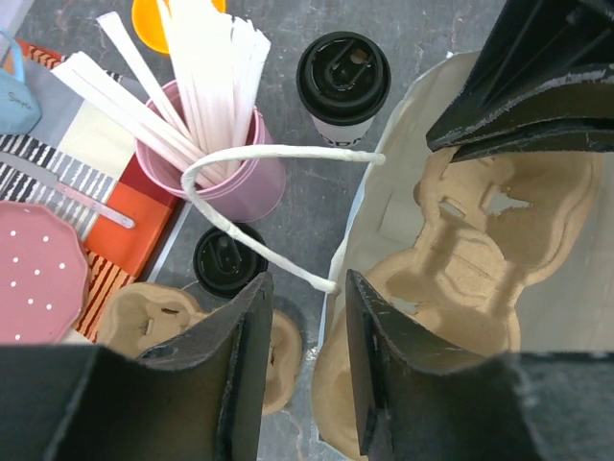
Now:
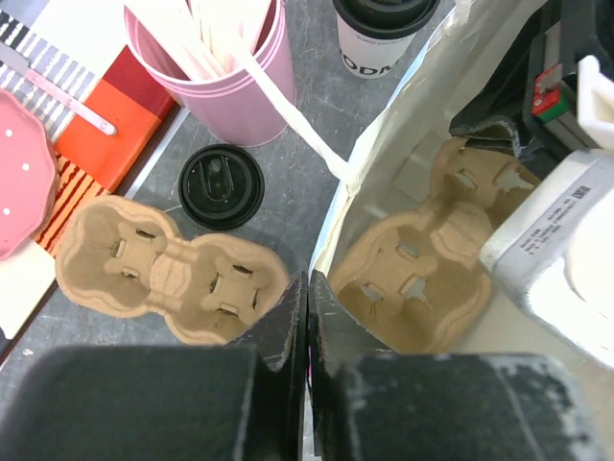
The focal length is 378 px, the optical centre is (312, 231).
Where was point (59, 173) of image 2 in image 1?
[90, 267]
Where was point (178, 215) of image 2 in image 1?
[196, 290]
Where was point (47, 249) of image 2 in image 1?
[86, 335]
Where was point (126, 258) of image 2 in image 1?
[155, 335]
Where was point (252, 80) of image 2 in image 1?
[245, 179]
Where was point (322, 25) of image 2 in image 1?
[299, 109]
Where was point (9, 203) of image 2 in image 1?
[50, 299]
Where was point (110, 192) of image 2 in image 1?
[136, 278]
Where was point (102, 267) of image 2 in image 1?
[135, 345]
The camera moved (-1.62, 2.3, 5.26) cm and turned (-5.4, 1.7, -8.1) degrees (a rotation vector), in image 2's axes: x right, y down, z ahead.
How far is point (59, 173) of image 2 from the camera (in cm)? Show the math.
In image 1: (90, 267)
Lens distortion: small
Without the rotation = (90, 267) rotated by (5.4, -1.7, 8.1) degrees = (74, 199)
Parallax in y = 199 − 173 = 26 px
Pixels from centre = 199 − 231 = -32 px
Depth = (focal length × move down − pixels from centre × move ahead) ÷ parallax = (378 × 2.3 − (-32) × 5.26) ÷ 26 = (869.4 − (-168.32)) ÷ 26 = 1037.72 ÷ 26 = 39.9 cm
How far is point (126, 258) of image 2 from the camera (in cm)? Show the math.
In image 1: (155, 335)
Lens distortion: small
Without the rotation = (155, 335) rotated by (5.4, -1.7, 8.1) degrees = (134, 275)
Parallax in y = 275 − 258 = 17 px
Pixels from centre = 275 − 231 = 44 px
Depth = (focal length × move down − pixels from centre × move ahead) ÷ parallax = (378 × 2.3 − 44 × 5.26) ÷ 17 = (869.4 − 231.44) ÷ 17 = 637.96 ÷ 17 = 37.5 cm
